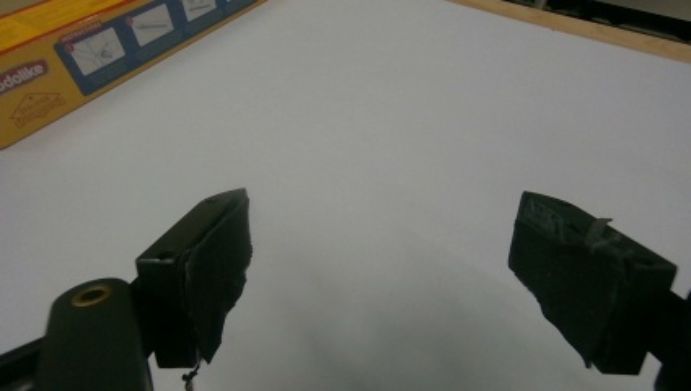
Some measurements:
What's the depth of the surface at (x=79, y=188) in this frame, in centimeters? Maybe 21.9 cm.
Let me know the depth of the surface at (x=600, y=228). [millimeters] That's 74 mm.
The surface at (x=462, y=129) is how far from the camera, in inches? 10.1 in, roughly.
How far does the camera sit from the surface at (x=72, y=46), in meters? 0.251 m or so.
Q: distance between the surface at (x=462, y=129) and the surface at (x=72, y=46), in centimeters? roughly 28.5 cm
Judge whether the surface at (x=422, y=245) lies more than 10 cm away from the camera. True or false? True.
